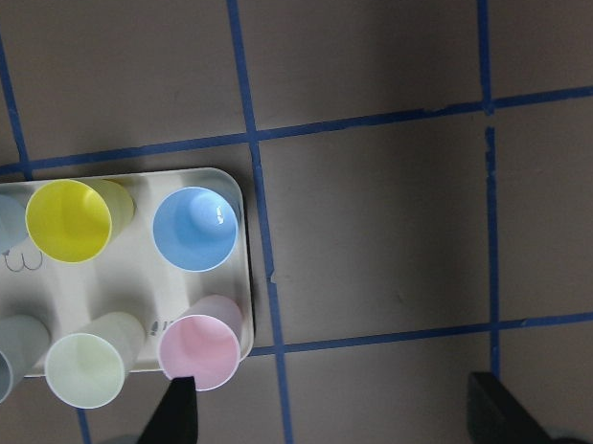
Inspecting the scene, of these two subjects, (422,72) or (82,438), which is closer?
(422,72)

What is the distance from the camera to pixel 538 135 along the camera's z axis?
17.77 inches

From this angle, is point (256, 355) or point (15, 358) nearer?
point (15, 358)

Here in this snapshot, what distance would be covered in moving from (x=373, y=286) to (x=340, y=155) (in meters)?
0.15

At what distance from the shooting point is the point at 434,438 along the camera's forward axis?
52.0cm

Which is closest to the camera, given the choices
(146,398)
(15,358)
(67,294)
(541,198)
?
(15,358)

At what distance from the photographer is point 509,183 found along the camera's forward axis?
18.17 inches

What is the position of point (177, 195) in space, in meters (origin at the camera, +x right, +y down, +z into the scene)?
(-0.117, -0.026, 0.438)

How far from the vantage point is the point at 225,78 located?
45.4cm

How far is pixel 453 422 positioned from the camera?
0.52 m

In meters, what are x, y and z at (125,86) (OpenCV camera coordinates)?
(-0.177, -0.140, 0.458)

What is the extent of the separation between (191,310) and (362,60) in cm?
30.5

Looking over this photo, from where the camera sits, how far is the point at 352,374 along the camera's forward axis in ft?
1.67

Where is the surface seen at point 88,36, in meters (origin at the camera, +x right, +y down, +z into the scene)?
(-0.211, -0.188, 0.450)

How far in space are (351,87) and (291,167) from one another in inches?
3.98

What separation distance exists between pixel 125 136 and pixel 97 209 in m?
0.08

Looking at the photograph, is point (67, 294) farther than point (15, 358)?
Yes

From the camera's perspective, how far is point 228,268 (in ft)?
1.62

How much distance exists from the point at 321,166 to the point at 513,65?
0.21 m

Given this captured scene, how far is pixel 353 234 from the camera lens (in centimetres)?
47.9

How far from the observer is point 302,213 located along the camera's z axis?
1.567 ft

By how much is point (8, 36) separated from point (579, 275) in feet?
2.12

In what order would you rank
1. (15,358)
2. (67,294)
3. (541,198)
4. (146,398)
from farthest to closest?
1. (146,398)
2. (67,294)
3. (541,198)
4. (15,358)
